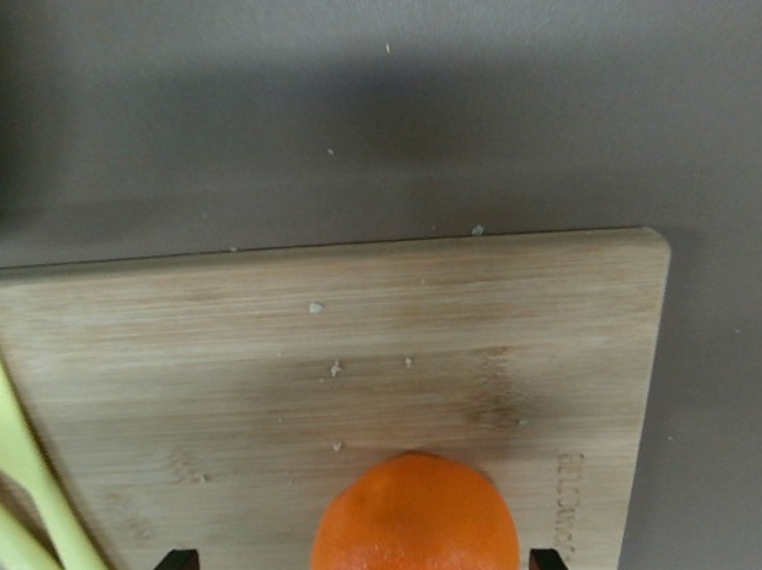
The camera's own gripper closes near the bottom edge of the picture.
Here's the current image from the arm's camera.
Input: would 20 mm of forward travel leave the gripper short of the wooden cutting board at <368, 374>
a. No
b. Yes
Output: b
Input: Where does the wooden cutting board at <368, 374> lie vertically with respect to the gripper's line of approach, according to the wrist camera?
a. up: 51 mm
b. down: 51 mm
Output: a
